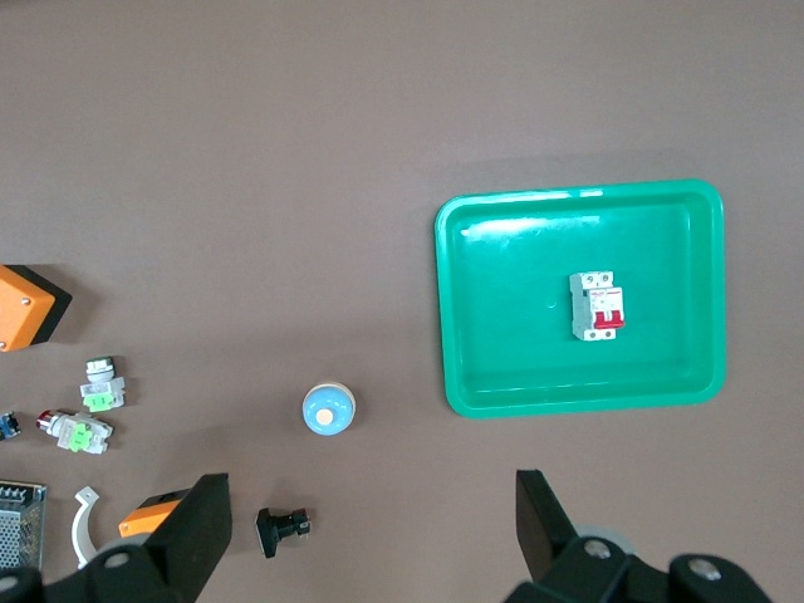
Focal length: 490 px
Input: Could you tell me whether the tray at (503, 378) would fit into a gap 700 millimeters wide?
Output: Yes.
